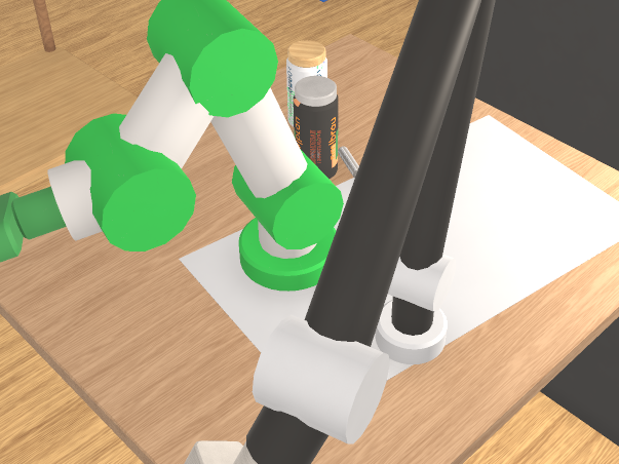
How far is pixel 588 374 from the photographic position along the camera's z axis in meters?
1.908

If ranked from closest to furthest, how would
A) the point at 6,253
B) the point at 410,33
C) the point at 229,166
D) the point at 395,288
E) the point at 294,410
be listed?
1. the point at 294,410
2. the point at 410,33
3. the point at 6,253
4. the point at 395,288
5. the point at 229,166

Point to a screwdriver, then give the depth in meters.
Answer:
(348, 160), 1.322 meters

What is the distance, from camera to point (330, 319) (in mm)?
594

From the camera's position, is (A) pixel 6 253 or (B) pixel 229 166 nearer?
(A) pixel 6 253

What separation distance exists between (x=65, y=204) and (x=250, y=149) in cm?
22.1

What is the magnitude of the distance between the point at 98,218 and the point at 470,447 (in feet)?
1.517

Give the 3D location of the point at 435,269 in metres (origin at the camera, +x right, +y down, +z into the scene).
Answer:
(0.136, 0.040, 0.977)

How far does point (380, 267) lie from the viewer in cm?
61.5

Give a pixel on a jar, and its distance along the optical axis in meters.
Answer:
(317, 121), 1.231 meters

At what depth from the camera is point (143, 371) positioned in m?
1.056

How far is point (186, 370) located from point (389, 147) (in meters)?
0.505

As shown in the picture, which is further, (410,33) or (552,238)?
(552,238)

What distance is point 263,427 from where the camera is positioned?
608 millimetres

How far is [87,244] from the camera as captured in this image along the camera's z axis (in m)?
1.217

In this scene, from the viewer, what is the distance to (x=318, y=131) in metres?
1.243

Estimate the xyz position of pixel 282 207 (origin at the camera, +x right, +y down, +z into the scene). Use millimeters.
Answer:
(-31, -28, 1052)

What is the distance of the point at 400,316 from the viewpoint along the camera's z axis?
3.389 feet

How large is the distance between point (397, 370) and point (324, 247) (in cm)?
19.2
